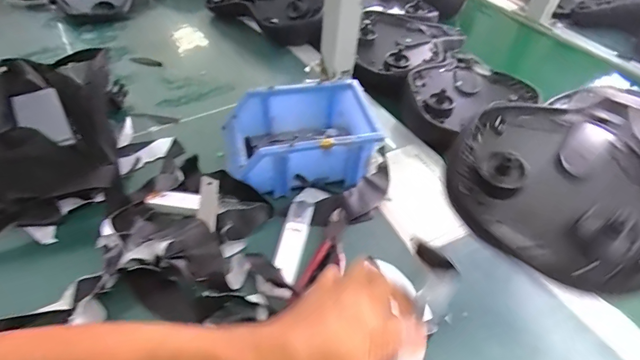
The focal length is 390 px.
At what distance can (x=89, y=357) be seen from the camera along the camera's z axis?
0.802 feet

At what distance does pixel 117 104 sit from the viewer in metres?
0.586

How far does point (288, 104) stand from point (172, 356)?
34.2 centimetres

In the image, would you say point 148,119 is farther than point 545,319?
Yes

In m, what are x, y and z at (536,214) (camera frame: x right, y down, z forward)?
(0.183, 0.029, 0.325)

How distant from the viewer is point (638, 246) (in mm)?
290

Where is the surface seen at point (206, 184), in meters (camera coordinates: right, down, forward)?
(-0.134, 0.005, 0.453)

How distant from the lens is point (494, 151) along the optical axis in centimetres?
35.1

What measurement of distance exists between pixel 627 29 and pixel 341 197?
2.757ft

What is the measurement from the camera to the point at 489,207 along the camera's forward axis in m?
0.330

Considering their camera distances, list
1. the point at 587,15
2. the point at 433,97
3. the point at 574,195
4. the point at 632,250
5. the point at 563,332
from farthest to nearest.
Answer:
the point at 587,15 > the point at 433,97 > the point at 563,332 > the point at 574,195 > the point at 632,250

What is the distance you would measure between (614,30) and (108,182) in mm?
1047

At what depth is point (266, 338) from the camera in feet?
0.818

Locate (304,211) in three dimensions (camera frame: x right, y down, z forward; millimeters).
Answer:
(-17, 35, 429)

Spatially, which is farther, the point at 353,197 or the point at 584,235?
the point at 353,197

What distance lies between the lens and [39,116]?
20.82 inches

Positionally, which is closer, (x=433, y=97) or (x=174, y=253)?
(x=174, y=253)

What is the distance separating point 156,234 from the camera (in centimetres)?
39.4

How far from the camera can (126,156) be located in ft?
1.634

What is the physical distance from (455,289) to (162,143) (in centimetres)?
40.7

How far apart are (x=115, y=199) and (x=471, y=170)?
38.6cm

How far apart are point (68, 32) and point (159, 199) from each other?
507 millimetres

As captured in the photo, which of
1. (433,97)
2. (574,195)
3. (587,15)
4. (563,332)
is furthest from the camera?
(587,15)
